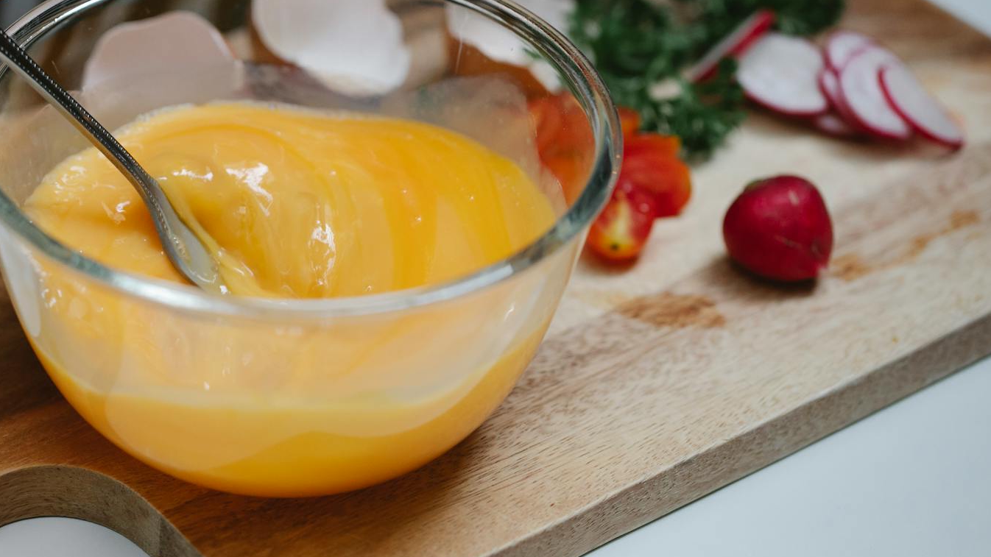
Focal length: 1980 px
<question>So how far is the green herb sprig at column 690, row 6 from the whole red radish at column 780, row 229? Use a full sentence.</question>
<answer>A string stretched from the green herb sprig at column 690, row 6 to the whole red radish at column 780, row 229 would measure 152mm.</answer>
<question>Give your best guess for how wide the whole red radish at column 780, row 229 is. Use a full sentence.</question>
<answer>A gripper closing on the whole red radish at column 780, row 229 needs an opening of about 28mm.</answer>
